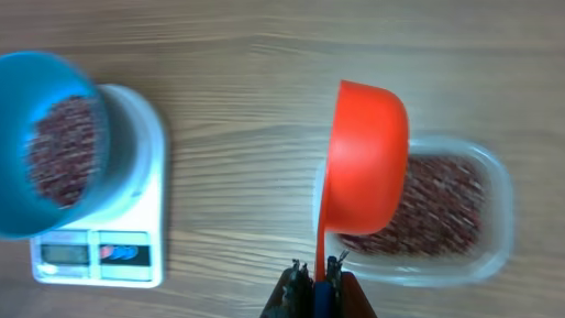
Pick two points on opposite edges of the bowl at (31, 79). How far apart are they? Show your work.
Actual size ≈ 16.4 cm
Opposite edges: (45, 53), (45, 230)
Size in pixels = 230 - 53 = 177 px
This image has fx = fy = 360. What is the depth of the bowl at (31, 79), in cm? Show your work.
Distance from the camera = focal length · actual size / size in pixels = 360 · 16.4 / 177 = 33.4 cm
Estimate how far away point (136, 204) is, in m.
0.378
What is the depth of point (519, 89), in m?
0.355
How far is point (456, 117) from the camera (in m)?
0.361
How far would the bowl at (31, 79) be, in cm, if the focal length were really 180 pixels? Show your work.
Distance from the camera = focal length · actual size / size in pixels = 180 · 16.4 / 177 = 16.7 cm
